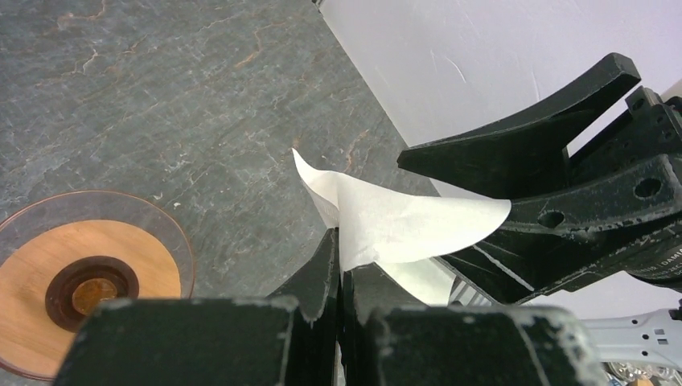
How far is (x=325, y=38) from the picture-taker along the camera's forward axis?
2.541 feet

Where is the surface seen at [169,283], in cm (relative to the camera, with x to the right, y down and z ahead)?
(-15.2, 7.7, 29.5)

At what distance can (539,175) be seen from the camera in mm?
198

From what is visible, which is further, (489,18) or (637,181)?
(489,18)

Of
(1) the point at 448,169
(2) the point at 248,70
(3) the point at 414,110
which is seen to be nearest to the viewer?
(1) the point at 448,169

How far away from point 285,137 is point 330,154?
9.0 cm

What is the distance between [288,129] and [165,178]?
0.743 feet

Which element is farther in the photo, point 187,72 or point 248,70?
point 248,70

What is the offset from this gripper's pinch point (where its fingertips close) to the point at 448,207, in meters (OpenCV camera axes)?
(0.047, -0.013, 0.006)

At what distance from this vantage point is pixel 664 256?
5.66 inches

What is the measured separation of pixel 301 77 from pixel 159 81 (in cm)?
26.2

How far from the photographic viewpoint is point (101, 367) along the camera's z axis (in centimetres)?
3.0

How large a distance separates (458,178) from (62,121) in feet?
1.562

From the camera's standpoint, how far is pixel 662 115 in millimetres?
140

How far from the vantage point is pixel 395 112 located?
801 mm

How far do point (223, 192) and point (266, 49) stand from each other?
31.7 centimetres

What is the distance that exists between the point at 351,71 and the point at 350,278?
75.1 cm

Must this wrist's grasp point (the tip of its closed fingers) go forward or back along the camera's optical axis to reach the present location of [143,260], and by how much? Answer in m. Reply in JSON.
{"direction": "forward", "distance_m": 0.142}

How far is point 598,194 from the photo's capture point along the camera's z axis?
13.1cm

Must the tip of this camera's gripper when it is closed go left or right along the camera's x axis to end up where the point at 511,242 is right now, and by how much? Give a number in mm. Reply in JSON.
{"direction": "right", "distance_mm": 82}

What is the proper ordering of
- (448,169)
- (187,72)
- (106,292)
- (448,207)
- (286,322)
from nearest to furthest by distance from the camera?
(286,322) < (448,207) < (448,169) < (106,292) < (187,72)

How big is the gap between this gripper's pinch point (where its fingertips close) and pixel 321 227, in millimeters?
430

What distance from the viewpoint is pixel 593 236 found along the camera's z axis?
0.463ft

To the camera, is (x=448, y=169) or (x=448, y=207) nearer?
(x=448, y=207)

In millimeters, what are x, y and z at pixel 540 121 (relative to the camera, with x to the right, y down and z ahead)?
(98, -36, 174)

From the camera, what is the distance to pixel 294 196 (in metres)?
0.570

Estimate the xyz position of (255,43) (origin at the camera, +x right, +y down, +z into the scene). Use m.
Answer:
(-0.172, -0.284, 0.652)
